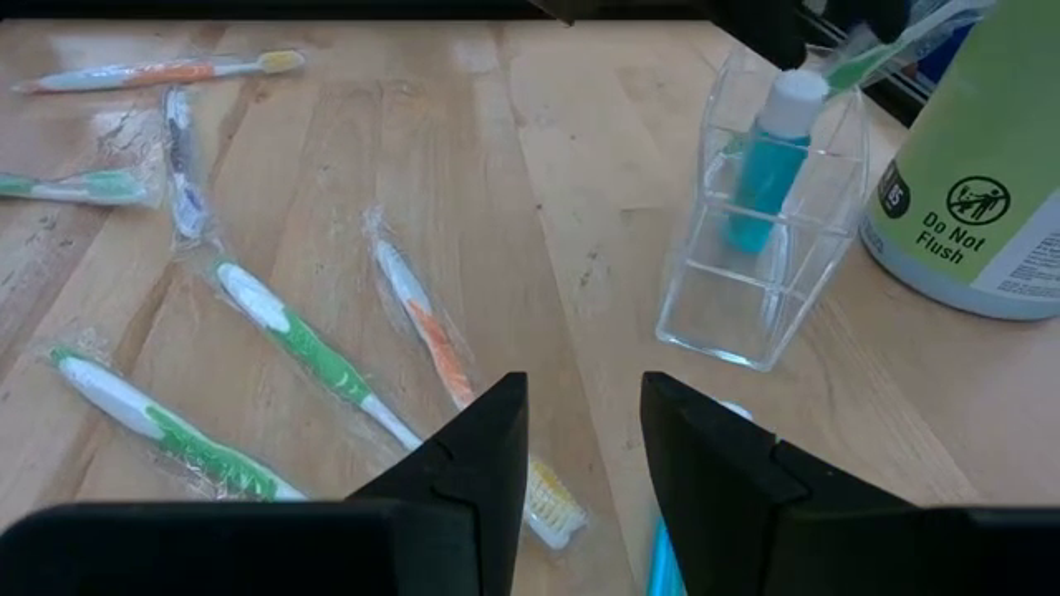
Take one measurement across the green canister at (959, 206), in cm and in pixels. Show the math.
Physical size ≈ 12.2 cm
Endpoints: (959, 48), (959, 308)
Apparent size = 308 - 48 = 260 px
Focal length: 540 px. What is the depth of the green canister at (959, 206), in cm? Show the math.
Distance from the camera = focal length · physical size / apparent size = 540 · 12.2 / 260 = 25.3 cm
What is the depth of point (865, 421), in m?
0.222
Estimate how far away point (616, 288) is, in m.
0.269
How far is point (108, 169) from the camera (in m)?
0.312
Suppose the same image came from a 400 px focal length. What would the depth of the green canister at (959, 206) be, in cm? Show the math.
Distance from the camera = focal length · physical size / apparent size = 400 · 12.2 / 260 = 18.8 cm
